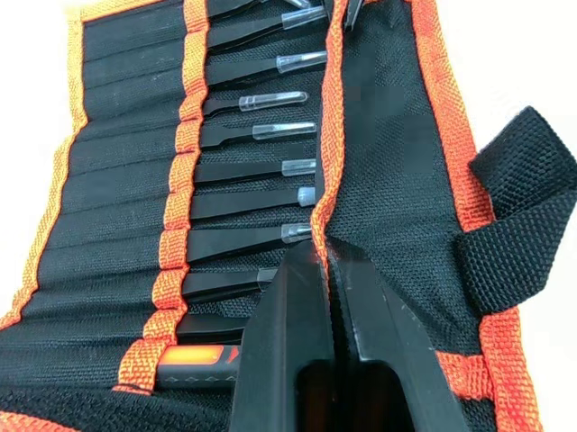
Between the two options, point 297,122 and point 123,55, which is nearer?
point 297,122

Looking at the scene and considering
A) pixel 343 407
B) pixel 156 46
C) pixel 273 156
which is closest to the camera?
pixel 343 407

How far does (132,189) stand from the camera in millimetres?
125

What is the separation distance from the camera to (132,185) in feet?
0.415

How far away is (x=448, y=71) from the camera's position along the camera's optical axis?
12.0cm

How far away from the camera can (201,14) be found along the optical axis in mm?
152

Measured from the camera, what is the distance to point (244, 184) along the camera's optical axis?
0.397 ft

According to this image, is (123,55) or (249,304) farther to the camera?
(123,55)

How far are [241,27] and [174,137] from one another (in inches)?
2.16

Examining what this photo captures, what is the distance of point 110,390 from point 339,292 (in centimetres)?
6.3

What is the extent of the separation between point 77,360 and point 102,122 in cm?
9.7

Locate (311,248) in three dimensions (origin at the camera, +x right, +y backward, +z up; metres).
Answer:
(0.005, -0.085, -0.008)

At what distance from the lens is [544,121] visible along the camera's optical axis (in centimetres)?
9.0

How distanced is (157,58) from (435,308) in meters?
0.147

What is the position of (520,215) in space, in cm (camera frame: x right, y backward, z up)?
(5.4, -8.3, -0.1)

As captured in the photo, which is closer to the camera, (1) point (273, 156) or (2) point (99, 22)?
(1) point (273, 156)

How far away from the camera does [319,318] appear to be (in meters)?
0.063

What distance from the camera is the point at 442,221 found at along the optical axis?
101 mm

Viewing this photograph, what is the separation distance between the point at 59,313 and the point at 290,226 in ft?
0.264

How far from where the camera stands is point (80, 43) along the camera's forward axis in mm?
163

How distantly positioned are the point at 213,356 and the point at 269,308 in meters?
0.033

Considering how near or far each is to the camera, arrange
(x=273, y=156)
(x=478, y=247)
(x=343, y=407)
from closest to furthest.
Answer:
1. (x=343, y=407)
2. (x=478, y=247)
3. (x=273, y=156)

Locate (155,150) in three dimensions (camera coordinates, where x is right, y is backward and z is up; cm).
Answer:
(-5.0, -13.2, 2.3)
